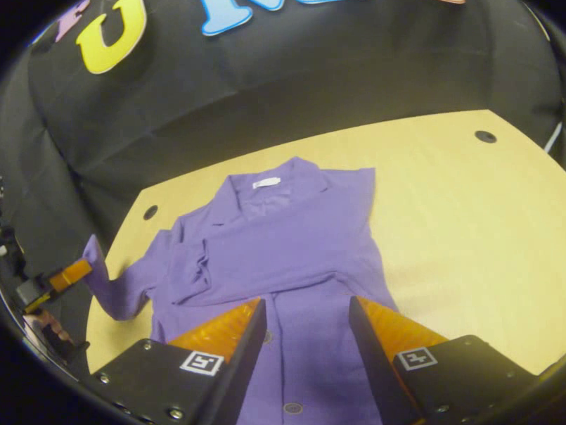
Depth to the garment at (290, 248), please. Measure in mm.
About 299 mm.
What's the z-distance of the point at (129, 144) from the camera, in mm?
About 540 mm.
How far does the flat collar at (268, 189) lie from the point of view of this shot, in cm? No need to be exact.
About 43 cm.
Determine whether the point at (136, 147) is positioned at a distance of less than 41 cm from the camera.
Nope.
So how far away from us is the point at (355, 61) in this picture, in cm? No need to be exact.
About 35 cm.
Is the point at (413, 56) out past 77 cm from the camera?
Nope.
